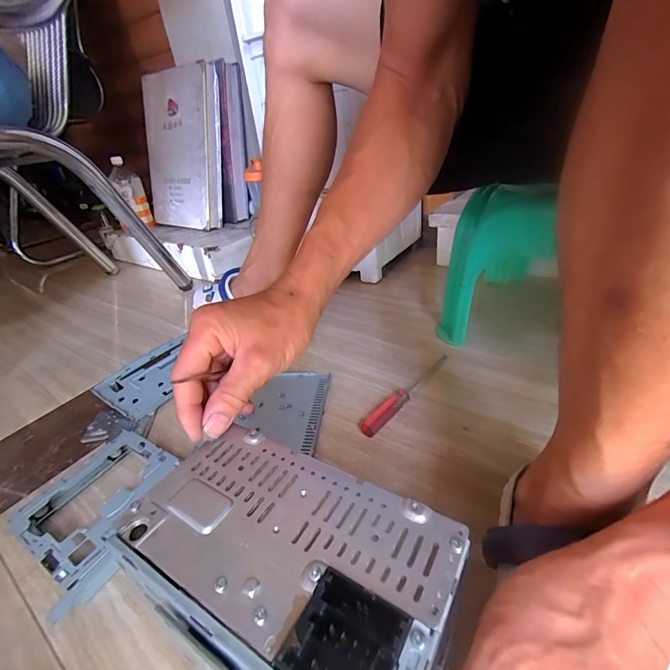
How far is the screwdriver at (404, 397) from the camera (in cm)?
49.7
